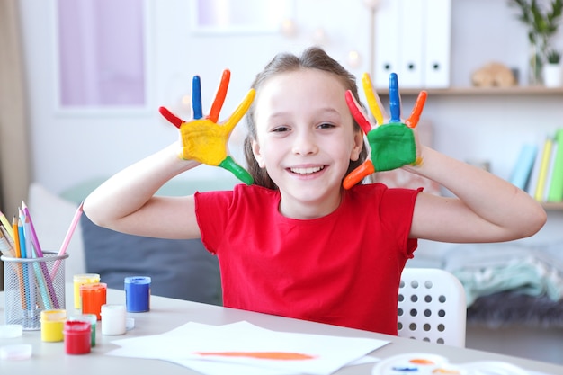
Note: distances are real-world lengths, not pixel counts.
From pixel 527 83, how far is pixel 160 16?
1505mm

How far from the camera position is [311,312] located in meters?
1.23

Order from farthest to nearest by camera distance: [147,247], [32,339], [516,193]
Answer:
[147,247] > [516,193] > [32,339]

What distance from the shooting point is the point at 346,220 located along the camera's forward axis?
130 cm

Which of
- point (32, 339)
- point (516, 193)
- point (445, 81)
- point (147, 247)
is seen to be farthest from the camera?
point (445, 81)

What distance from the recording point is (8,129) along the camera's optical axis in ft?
9.77

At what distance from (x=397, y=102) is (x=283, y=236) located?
34 cm

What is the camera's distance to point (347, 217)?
130 cm

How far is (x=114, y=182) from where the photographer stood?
1.33 m

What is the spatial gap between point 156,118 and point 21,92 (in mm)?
561

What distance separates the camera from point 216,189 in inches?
115

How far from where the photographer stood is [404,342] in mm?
904

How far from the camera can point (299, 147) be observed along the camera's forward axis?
1207mm

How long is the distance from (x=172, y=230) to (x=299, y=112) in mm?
331

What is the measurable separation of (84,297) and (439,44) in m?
2.02

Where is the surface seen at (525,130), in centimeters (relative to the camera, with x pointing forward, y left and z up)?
(287, -96, 22)

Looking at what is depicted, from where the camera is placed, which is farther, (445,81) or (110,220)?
(445,81)

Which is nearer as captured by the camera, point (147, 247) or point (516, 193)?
point (516, 193)

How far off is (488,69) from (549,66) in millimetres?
220

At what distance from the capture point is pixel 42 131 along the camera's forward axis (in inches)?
124

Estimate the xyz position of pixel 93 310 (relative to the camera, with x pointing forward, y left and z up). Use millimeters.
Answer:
(1073, 278, -182)

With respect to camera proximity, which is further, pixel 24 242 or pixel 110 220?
pixel 110 220

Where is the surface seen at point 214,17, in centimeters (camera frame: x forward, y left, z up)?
(301, 28, 70)
